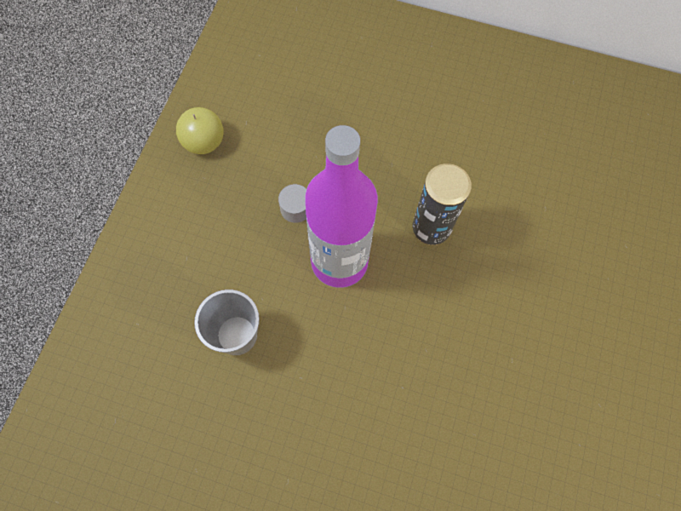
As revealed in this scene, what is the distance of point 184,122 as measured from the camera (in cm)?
80.9

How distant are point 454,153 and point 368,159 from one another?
124mm

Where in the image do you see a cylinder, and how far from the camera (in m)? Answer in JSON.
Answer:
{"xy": [293, 203], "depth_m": 0.795}

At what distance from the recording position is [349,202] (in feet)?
1.92

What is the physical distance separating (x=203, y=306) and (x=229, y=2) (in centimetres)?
52.4

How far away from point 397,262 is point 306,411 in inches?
8.93

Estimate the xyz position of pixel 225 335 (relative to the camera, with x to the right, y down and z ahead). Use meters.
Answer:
(-0.146, 0.102, 0.759)

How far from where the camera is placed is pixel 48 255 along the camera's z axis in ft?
5.53

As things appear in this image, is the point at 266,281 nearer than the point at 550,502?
No

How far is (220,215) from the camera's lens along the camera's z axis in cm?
82.2

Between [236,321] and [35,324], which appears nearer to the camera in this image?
[236,321]

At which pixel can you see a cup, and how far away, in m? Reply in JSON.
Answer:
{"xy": [227, 322], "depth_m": 0.765}

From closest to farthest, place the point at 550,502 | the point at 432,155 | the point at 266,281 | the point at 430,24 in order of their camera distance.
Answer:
the point at 550,502
the point at 266,281
the point at 432,155
the point at 430,24

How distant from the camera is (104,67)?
1.91 m

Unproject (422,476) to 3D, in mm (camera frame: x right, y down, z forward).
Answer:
(97, 260, 707)

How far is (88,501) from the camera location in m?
0.69

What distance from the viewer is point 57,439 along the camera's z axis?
0.72 meters

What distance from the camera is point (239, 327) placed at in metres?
0.76

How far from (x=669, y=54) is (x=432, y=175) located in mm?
483
